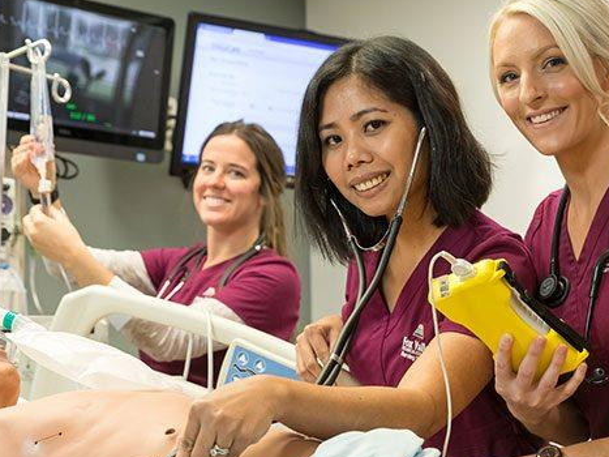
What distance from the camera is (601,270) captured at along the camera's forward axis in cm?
144

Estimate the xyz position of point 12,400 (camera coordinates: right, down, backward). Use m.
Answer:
(-0.53, 0.31, -1.68)

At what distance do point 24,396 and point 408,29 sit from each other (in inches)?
106

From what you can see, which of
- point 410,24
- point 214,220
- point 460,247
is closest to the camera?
point 460,247

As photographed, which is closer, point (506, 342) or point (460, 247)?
point (506, 342)

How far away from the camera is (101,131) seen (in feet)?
10.0

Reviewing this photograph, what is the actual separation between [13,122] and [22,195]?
277mm

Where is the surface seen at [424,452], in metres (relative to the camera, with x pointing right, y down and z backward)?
(0.15, 0.27, -1.14)

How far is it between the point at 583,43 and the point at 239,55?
207 cm

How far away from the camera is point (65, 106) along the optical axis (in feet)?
9.70

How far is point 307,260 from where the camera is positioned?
4.50 meters

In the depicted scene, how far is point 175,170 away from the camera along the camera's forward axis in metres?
3.37

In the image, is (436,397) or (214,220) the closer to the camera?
(436,397)

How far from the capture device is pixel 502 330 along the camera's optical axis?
128 centimetres

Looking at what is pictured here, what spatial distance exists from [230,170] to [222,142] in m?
0.09

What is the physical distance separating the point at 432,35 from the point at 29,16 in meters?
2.08

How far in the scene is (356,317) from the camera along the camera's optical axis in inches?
60.1

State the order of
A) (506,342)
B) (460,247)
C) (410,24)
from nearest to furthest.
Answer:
(506,342) < (460,247) < (410,24)

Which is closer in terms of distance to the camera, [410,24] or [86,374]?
[86,374]

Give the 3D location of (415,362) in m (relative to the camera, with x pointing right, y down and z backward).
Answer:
(0.17, 0.21, -1.46)

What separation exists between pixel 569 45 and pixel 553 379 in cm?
53

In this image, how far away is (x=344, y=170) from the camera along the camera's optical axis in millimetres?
1675

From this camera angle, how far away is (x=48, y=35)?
2853 millimetres
